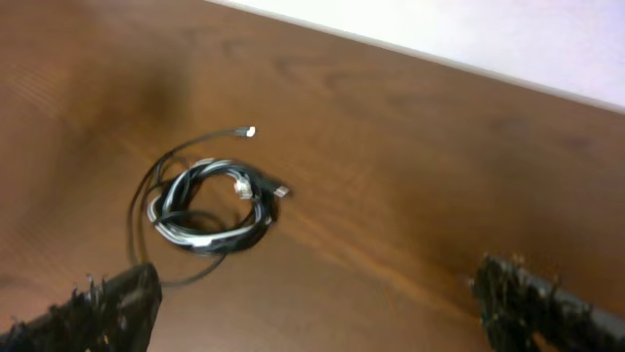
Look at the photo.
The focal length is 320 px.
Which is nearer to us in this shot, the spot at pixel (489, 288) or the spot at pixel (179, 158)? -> spot at pixel (489, 288)
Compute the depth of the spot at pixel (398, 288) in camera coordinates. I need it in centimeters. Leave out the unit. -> 32.8
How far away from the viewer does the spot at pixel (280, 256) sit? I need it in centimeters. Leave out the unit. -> 35.6
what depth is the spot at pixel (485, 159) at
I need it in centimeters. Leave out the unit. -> 39.2
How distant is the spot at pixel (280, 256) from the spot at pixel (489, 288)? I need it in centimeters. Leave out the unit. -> 28.7
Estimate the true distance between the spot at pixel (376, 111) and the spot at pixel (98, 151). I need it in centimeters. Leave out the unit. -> 40.2
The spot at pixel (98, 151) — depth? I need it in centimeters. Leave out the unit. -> 45.4
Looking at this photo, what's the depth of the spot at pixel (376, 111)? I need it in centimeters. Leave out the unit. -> 44.4
